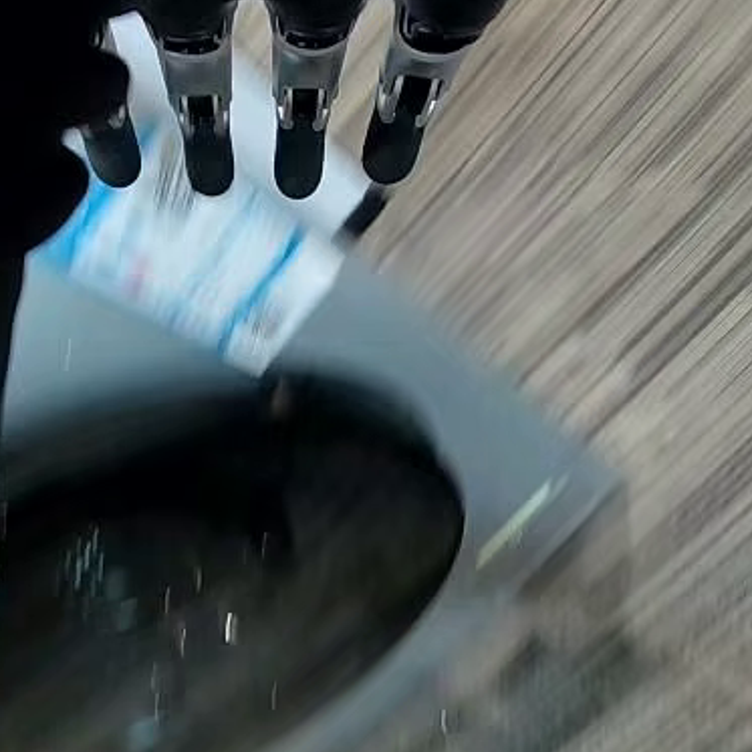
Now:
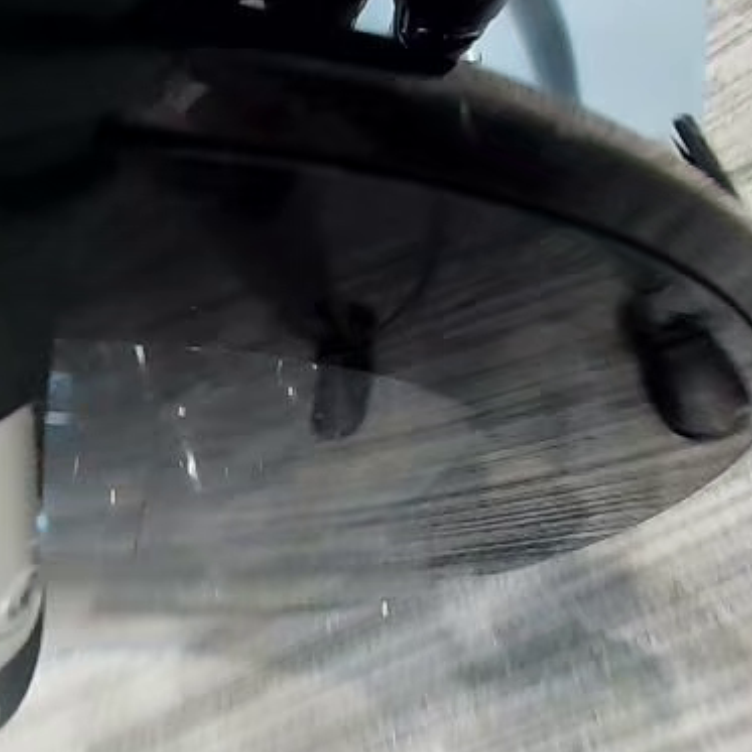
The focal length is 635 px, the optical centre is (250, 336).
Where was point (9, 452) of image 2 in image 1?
on the gripper
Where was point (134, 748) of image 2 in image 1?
out of view
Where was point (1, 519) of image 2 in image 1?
on the gripper
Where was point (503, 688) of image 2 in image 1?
out of view
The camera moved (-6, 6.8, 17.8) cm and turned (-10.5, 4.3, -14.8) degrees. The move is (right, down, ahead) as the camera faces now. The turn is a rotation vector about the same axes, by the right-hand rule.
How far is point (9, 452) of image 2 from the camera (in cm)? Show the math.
Match in image 1: it moves with the camera, so can't triangulate
Depth by eye ≈ 8.4 cm
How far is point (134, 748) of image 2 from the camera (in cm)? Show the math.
Match in image 1: out of view, so can't triangulate
Depth by eye ≈ 65.7 cm
